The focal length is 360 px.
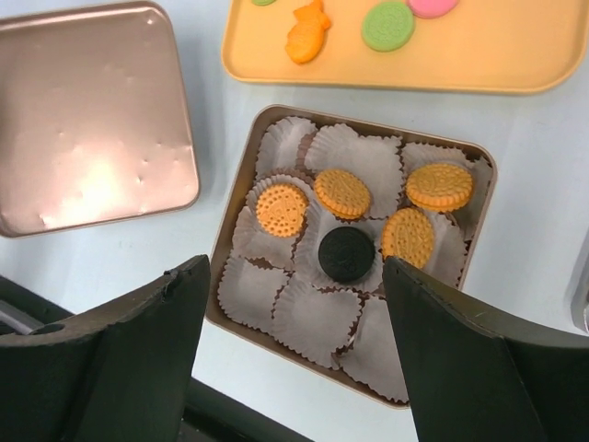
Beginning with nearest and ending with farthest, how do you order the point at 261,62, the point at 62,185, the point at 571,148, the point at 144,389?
the point at 144,389 → the point at 571,148 → the point at 62,185 → the point at 261,62

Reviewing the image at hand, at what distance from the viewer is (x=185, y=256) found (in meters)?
0.367

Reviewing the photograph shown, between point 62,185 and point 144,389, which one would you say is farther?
point 62,185

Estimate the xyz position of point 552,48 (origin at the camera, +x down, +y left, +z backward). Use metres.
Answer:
(-0.131, -0.191, -0.267)

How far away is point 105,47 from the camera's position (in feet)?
1.029

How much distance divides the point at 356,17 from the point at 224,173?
0.190m

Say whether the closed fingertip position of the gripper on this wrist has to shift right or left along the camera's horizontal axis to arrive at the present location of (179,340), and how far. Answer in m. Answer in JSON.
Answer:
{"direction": "left", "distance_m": 0.037}

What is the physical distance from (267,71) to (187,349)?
0.298 metres

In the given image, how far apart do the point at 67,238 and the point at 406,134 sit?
401mm

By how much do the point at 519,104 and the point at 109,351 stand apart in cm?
31.4

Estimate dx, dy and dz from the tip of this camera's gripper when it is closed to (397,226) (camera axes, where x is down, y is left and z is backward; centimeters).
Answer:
(-1.4, -7.3, -11.3)

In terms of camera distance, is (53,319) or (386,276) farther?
(53,319)

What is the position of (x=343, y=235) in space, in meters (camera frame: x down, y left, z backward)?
(0.010, -0.037, -0.298)

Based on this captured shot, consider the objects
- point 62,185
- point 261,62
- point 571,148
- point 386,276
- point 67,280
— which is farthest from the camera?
point 67,280

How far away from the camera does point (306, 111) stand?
27.8 centimetres

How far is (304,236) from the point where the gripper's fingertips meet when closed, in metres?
0.147

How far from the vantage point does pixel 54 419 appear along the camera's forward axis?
61mm

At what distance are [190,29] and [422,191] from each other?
311 mm

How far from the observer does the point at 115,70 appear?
1.037ft

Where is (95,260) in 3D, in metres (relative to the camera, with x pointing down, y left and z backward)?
(0.042, 0.233, -0.409)

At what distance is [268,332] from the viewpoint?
30.2 cm

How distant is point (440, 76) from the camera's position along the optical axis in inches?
11.59

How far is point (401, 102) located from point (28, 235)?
352 millimetres

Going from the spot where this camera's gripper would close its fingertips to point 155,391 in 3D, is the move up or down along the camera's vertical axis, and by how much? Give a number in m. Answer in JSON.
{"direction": "down", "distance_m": 0.029}

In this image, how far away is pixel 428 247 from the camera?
271 mm

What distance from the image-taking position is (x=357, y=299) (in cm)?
27.9

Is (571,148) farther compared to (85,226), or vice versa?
(85,226)
